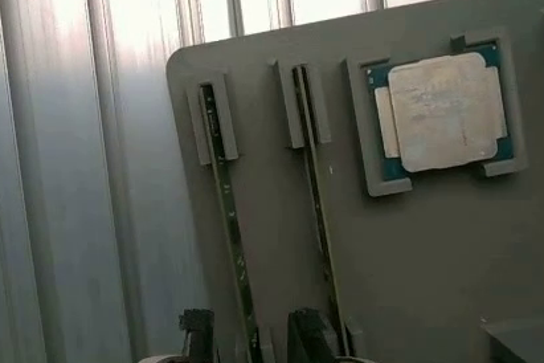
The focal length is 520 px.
please estimate depth for the square silver processor chip
Answer: ~206 mm
What width must the gripper clear to close on the square silver processor chip?
Answer: ~49 mm
